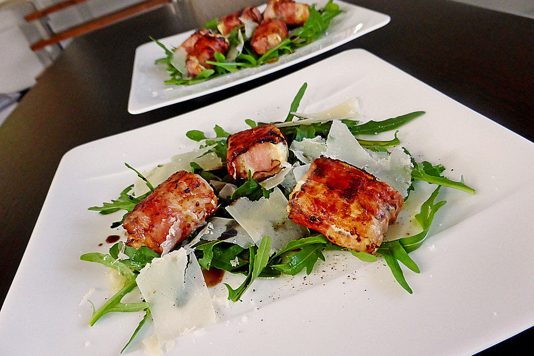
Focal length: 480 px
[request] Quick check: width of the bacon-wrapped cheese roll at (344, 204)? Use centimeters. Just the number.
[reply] 3.6
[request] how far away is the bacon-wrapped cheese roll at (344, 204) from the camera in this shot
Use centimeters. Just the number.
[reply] 22.4
